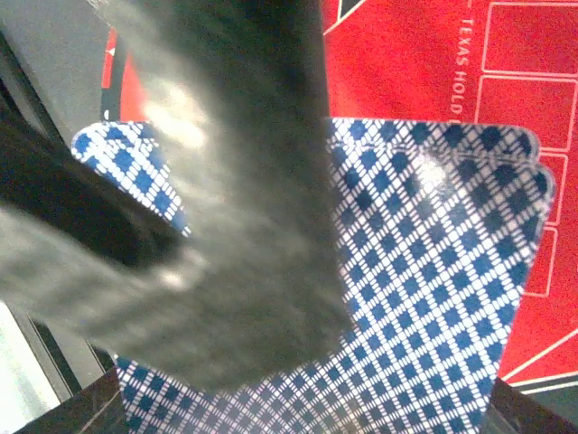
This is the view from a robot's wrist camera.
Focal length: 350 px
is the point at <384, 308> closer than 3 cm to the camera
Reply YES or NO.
NO
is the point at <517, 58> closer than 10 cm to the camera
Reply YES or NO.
NO
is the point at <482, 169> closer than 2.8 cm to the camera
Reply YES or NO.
NO
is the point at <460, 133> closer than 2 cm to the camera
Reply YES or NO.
NO
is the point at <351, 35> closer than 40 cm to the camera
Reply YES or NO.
YES
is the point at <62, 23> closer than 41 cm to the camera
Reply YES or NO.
YES
